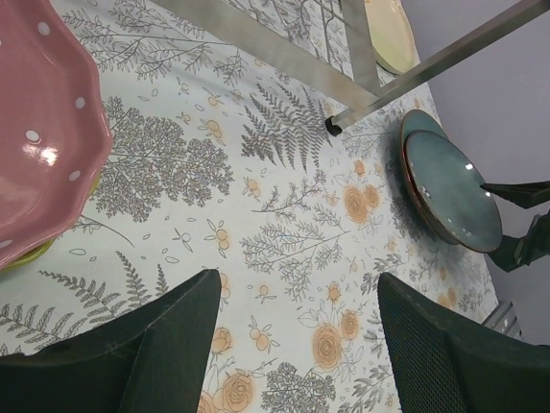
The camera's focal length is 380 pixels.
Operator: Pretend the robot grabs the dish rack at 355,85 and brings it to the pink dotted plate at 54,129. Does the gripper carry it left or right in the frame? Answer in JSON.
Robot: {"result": "left"}
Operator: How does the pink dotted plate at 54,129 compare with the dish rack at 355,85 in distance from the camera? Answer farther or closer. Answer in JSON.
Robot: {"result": "closer"}
